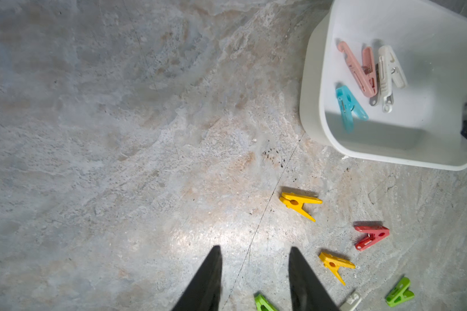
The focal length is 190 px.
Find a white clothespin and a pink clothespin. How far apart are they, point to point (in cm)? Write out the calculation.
White clothespin: at (390, 72), depth ~ 25.3 cm
Pink clothespin: at (364, 73), depth ~ 26.3 cm
Gap across the image ~ 3.0 cm
Depth gap = 26.3 - 25.3 = 1.0 cm
Straight-line distance = sqrt(gap across the image**2 + depth gap**2) = sqrt(3.0**2 + 1.0**2) = 3.2 cm
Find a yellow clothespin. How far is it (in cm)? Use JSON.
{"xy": [293, 200], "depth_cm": 24.4}
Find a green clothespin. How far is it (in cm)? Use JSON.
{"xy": [400, 294], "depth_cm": 29.8}
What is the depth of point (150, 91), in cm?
19.9
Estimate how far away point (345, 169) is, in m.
0.269
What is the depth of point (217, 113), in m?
0.218
